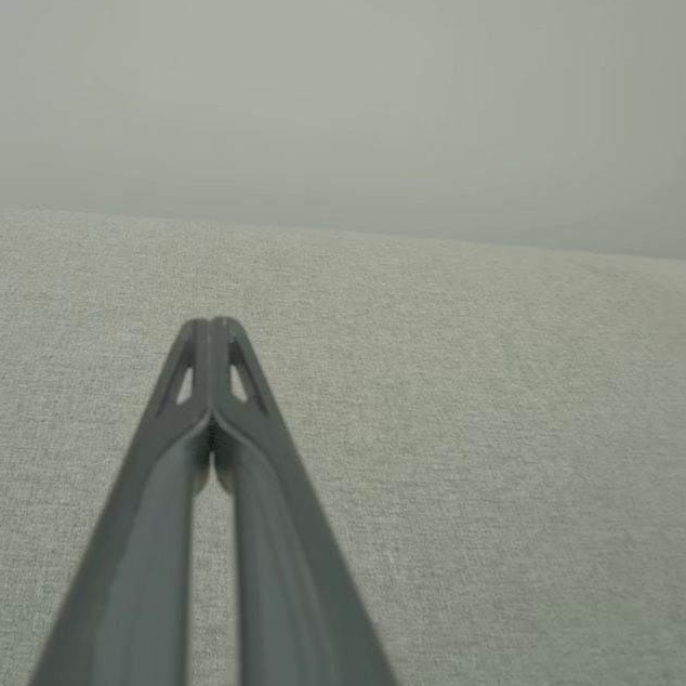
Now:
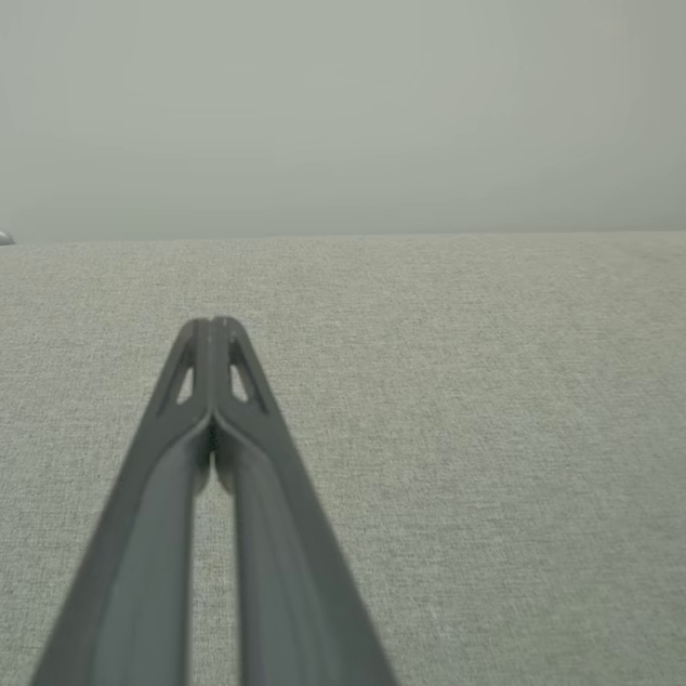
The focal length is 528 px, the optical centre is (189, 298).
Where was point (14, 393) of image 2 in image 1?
out of view
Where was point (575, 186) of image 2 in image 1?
[533, 211]
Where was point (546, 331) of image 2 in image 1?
[504, 324]
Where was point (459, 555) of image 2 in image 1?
[417, 509]
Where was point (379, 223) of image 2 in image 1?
[349, 229]
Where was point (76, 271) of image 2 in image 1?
[56, 233]
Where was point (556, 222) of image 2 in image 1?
[513, 243]
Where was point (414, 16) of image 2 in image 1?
[401, 31]
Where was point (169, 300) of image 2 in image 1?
[148, 267]
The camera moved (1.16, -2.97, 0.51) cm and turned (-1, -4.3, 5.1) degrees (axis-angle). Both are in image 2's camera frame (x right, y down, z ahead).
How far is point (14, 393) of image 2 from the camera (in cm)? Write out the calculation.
Match in image 1: out of view, so can't triangulate
Estimated depth ≈ 31.3 cm
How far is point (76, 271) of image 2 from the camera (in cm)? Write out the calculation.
Match in image 1: (56, 233)
Lens distortion: small
Without the rotation = (56, 233) rotated by (1, 4.3, -5.1) degrees = (92, 235)
Disparity in y = 235 − 271 = -36 px
Pixels from centre = 235 − 298 = -63 px
Depth = (focal length × move down − pixels from centre × move ahead) / disparity = (528 × (-2.97) − (-63) × 0.51) / (-36) = (-1568.16 − (-32.13)) / (-36) = -1536.03 / (-36) = 42.7 cm
